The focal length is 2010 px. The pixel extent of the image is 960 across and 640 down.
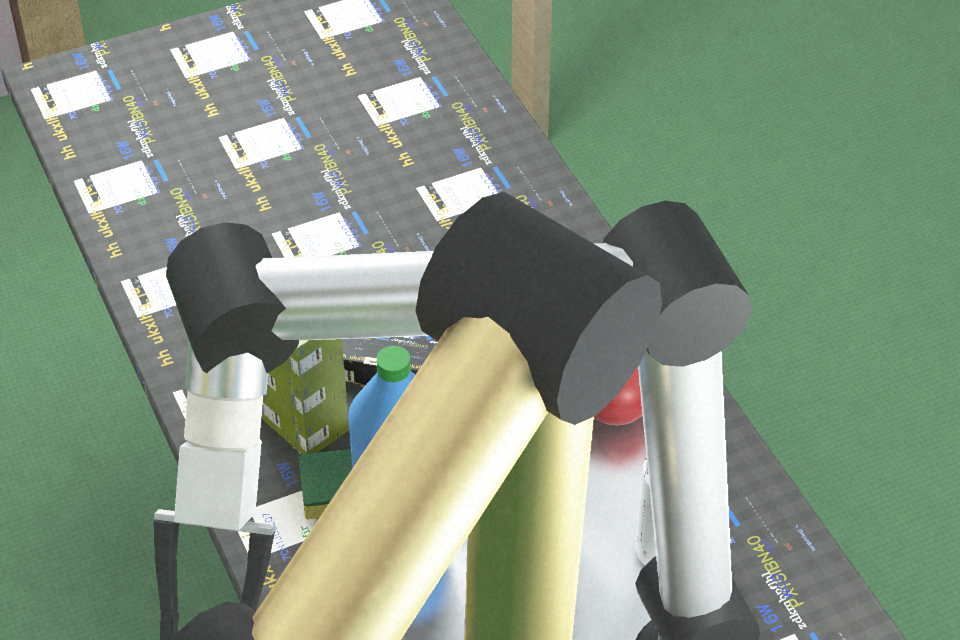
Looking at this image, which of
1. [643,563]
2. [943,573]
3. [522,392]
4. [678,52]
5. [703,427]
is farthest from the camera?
[678,52]

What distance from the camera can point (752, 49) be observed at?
3.79m

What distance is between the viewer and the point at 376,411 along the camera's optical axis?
1812 mm

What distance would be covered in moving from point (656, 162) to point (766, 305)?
38.6 centimetres

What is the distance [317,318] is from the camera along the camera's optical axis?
1.53 m

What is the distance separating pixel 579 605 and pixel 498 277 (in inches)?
32.38

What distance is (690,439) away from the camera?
159.5cm

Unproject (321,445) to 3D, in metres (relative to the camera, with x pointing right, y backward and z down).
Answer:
(-0.167, -2.116, 0.132)

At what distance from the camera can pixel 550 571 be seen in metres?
1.41

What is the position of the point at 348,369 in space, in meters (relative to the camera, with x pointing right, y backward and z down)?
(-0.142, -2.169, 0.053)

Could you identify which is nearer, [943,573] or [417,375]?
[417,375]

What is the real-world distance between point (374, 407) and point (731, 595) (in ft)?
1.20

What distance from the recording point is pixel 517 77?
11.690 ft

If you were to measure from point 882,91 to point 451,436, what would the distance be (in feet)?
8.75

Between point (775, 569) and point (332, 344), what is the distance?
500 millimetres

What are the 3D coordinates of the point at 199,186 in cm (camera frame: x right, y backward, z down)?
(-33.5, -239.6, -15.9)

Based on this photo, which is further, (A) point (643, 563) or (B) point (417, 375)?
(A) point (643, 563)

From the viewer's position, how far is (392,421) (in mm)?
1223

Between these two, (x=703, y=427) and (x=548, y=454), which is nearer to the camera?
(x=548, y=454)

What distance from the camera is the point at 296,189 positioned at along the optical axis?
2.39m

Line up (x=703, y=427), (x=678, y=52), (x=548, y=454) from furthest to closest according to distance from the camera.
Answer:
(x=678, y=52) → (x=703, y=427) → (x=548, y=454)

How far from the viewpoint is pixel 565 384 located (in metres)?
1.22

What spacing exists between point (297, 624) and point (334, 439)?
3.156 feet
